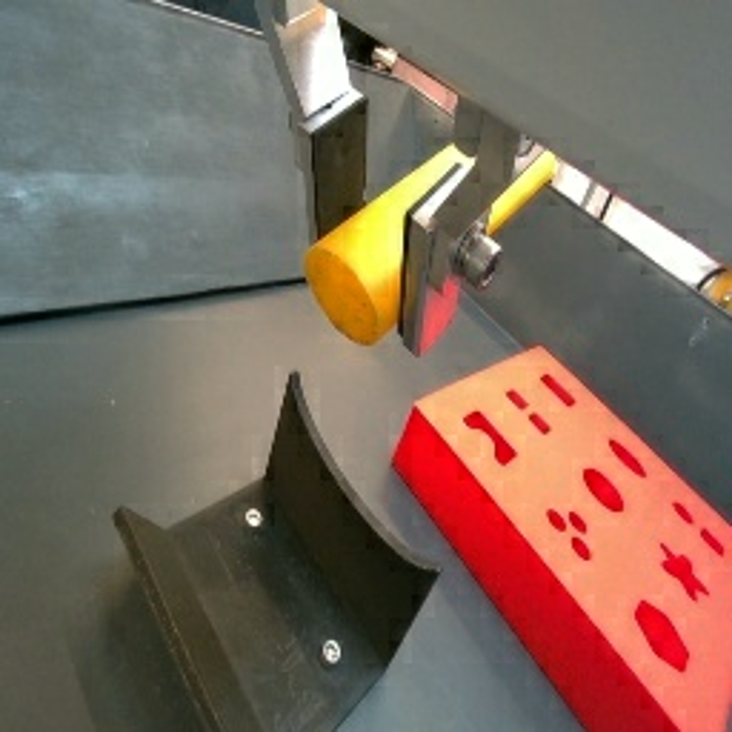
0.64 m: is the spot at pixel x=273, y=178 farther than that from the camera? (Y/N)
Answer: N
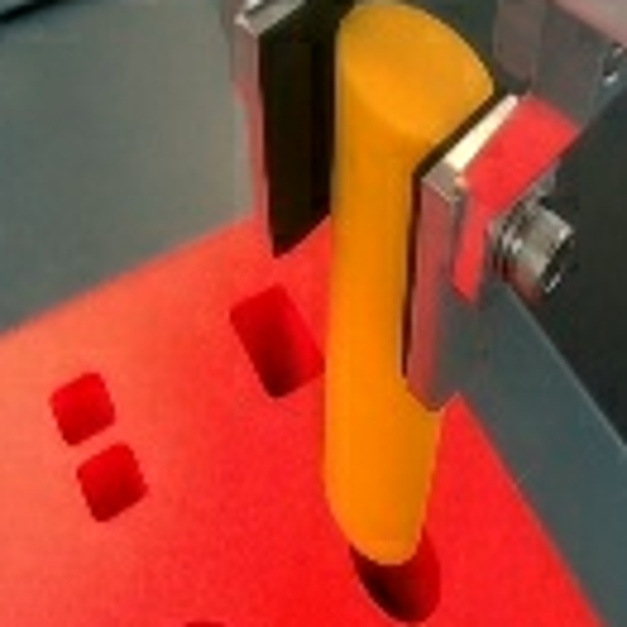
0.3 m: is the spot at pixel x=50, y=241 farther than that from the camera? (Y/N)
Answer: Y
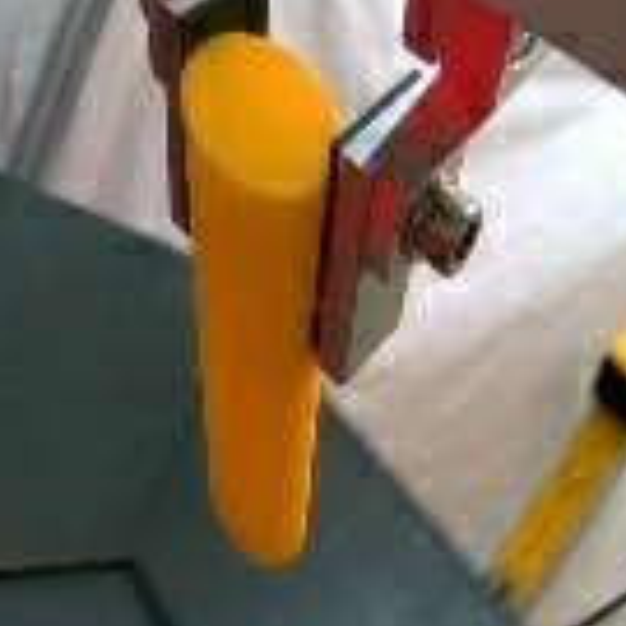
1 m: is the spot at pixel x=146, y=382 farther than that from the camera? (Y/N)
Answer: N
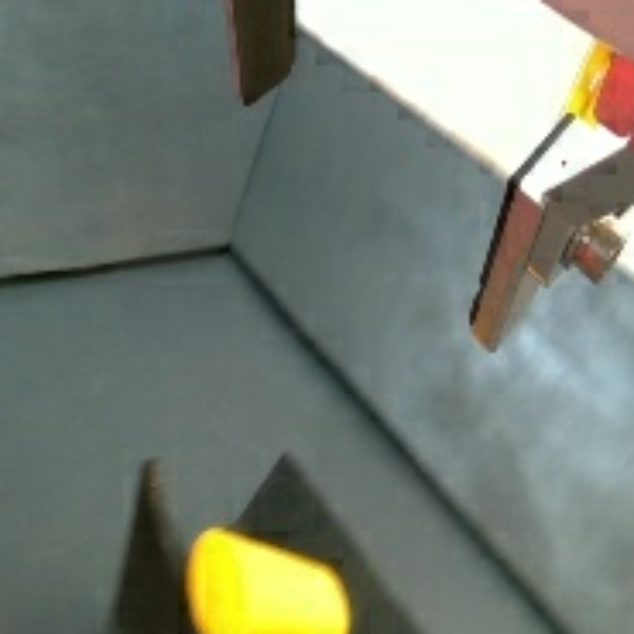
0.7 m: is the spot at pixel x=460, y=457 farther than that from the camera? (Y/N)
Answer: N
